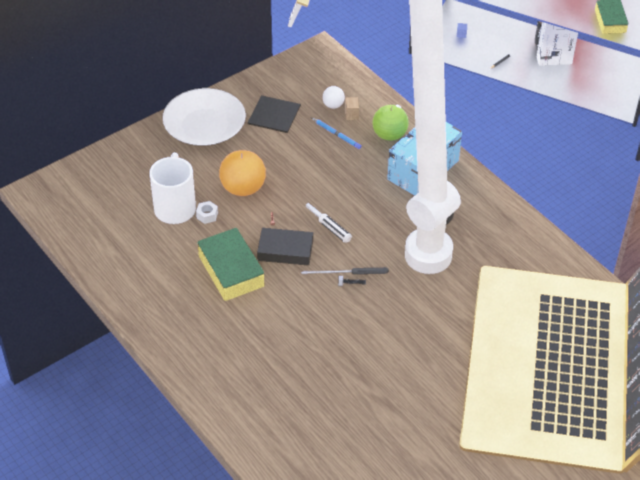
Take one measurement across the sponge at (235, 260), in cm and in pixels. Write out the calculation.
True size ≈ 7.8 cm
Edges: (210, 275), (251, 251)
Apparent size = √((251 - 210)² + (275 - 251)²) = 48 px
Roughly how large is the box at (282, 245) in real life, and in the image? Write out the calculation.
True size ≈ 8.7 cm
Edges: (259, 244), (311, 248)
Apparent size = √((311 - 259)² + (248 - 244)²) = 52 px
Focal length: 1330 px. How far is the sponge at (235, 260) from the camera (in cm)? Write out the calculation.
Depth = focal length × true size / apparent size = 1330 × 7.8 / 48 = 216.1 cm
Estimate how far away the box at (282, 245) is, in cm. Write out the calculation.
Depth = focal length × true size / apparent size = 1330 × 8.7 / 52 = 222.5 cm
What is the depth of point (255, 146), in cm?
237.8
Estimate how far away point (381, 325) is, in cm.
211.1
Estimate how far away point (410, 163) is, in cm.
225.4
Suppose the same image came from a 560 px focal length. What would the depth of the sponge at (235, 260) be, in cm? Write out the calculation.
Depth = focal length × true size / apparent size = 560 × 7.8 / 48 = 91.0 cm
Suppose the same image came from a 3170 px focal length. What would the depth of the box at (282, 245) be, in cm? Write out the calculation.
Depth = focal length × true size / apparent size = 3170 × 8.7 / 52 = 530.4 cm
